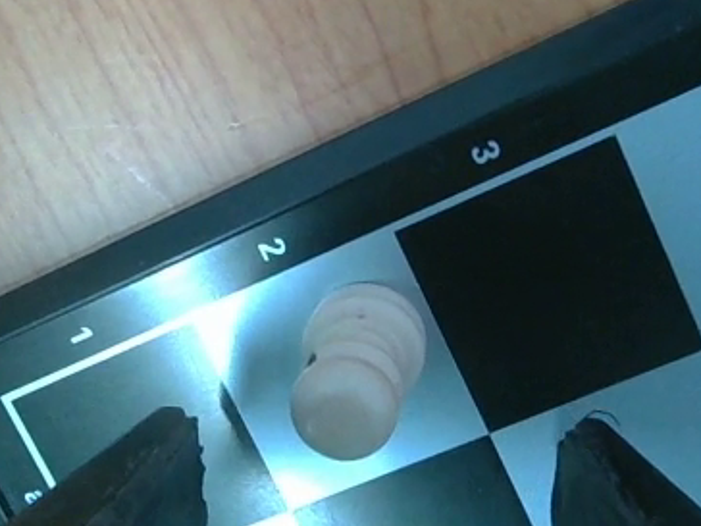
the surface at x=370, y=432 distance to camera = 8 centimetres.
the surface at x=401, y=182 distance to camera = 10 centimetres.
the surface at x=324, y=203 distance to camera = 10 centimetres.
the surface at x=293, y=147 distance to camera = 12 centimetres.
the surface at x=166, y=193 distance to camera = 12 centimetres.
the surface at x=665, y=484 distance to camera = 7 centimetres.
